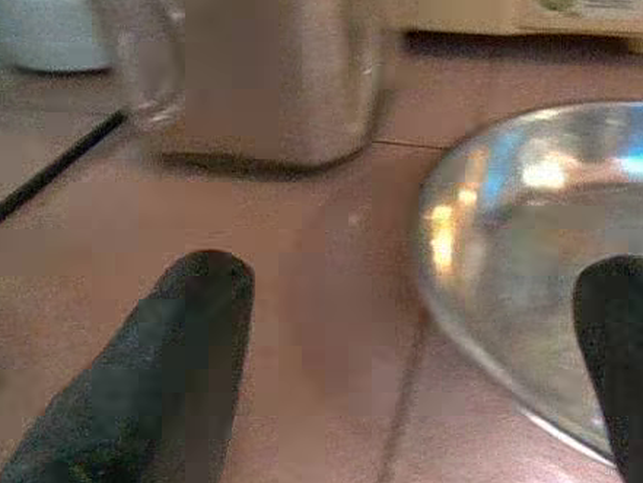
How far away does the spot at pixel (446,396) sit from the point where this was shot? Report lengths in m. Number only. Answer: 0.172
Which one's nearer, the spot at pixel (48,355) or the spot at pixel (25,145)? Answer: spot at pixel (48,355)
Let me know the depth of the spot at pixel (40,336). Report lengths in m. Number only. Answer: 0.212
